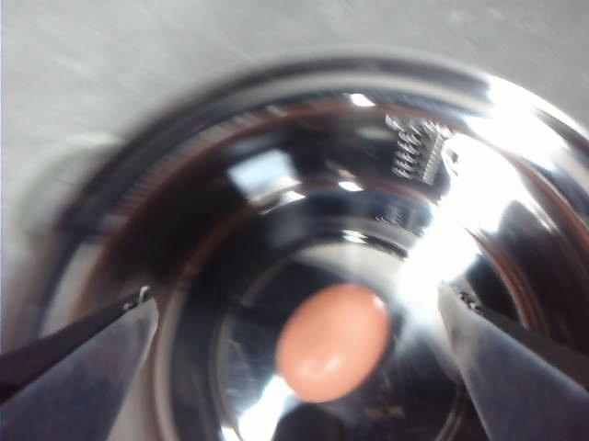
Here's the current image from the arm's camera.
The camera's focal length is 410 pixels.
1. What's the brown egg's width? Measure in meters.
0.056
